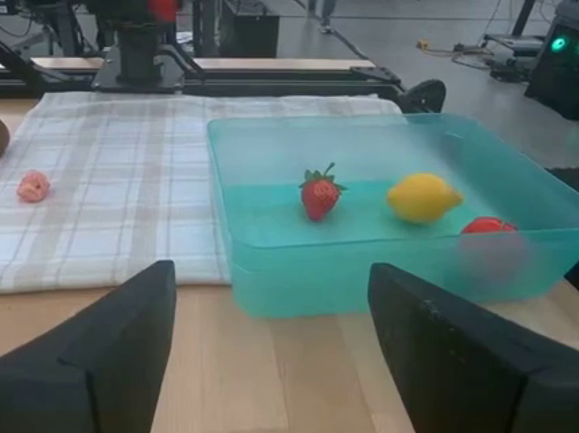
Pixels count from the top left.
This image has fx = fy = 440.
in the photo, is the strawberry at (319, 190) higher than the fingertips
Yes.
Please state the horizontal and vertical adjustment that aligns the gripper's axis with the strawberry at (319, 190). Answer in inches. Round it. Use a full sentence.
To line the gripper up with the strawberry at (319, 190) in its own frame, it should move 3 inches right and 2 inches down.
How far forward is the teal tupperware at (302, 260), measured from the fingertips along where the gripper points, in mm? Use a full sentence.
Depth-wise, along the approach, the teal tupperware at (302, 260) lies in front of the fingers by 139 millimetres.
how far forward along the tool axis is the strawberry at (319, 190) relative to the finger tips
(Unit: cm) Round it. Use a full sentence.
The forward offset of the strawberry at (319, 190) from the gripper's fingertips along the tool axis is 27 centimetres.
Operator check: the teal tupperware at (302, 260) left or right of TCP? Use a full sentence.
The side of the gripper that the teal tupperware at (302, 260) is on is the right.
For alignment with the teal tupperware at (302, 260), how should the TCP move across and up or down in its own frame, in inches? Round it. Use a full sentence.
The sideways and vertical offset from the gripper's axis to the teal tupperware at (302, 260) is 1 inch right and 2 inches down.
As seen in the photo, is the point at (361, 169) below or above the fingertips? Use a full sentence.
In the photo, the point at (361, 169) is above the fingertips.
